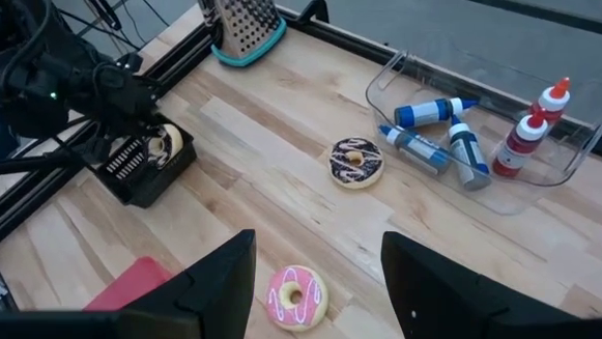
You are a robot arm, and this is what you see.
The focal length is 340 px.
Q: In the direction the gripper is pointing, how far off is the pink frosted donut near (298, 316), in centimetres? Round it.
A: about 24 cm
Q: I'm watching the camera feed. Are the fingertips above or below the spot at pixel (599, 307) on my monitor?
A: above
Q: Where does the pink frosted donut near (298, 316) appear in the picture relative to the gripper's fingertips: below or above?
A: below
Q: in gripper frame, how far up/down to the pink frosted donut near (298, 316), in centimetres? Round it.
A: down: 24 cm
